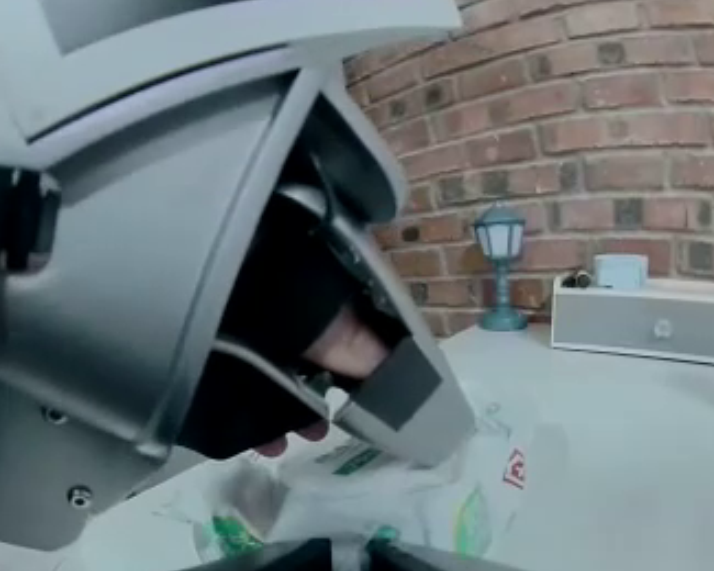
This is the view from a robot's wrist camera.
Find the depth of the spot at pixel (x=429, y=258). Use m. About 0.626 meters
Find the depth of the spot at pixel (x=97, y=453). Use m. About 0.062 meters
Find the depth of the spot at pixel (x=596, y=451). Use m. About 0.162 meters
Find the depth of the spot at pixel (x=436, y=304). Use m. About 0.629 meters
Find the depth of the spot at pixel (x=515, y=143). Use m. About 0.503 meters
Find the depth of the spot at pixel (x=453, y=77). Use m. About 0.550 meters
